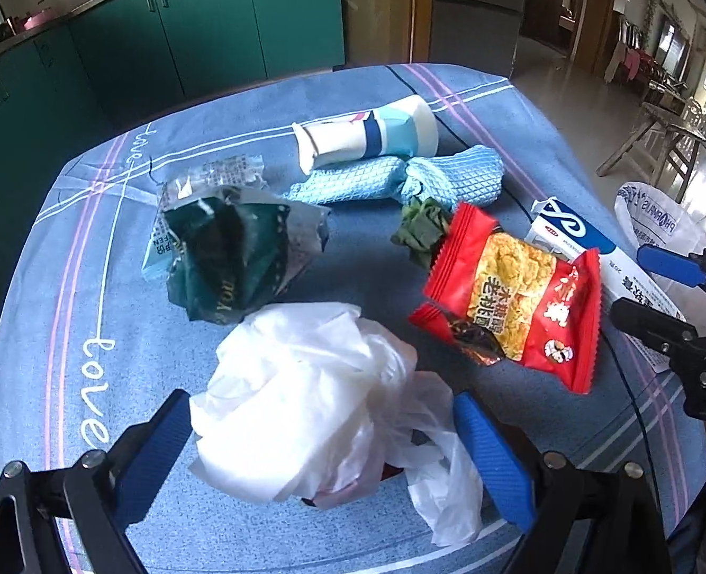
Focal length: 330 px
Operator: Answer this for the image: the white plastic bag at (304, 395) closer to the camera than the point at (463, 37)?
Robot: yes
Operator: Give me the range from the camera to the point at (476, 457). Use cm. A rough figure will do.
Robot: Estimated at 9 cm.
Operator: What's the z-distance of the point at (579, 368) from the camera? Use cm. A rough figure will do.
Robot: The point at (579, 368) sits about 12 cm away.
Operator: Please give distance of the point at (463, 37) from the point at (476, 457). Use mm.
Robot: The distance is about 1966 mm.
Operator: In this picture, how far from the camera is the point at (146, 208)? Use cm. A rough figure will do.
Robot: Looks like 21 cm.
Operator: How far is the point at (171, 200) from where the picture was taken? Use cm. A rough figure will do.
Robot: That's 16 cm.
